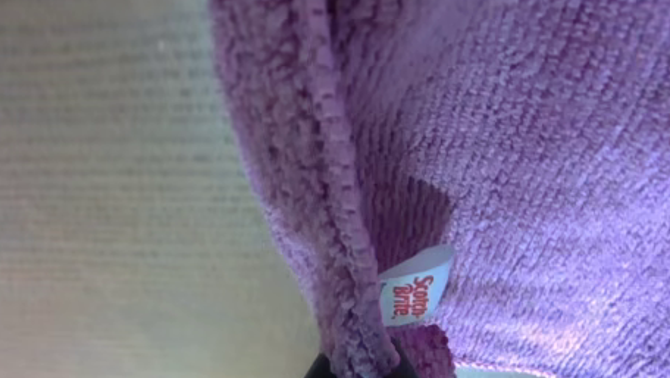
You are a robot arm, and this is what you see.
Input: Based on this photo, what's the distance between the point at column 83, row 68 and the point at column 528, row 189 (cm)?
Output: 8.0 cm
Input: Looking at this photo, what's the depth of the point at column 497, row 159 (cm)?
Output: 8.1 cm
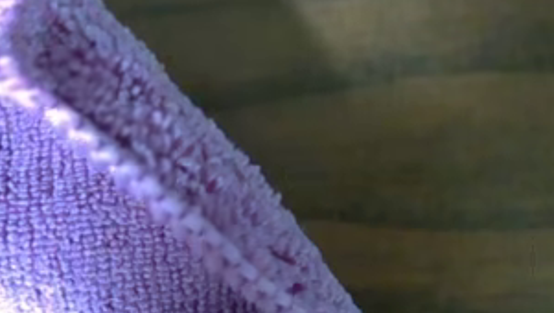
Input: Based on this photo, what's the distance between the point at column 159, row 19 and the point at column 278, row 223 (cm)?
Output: 4.1 cm
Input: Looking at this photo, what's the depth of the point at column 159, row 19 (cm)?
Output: 10.6 cm
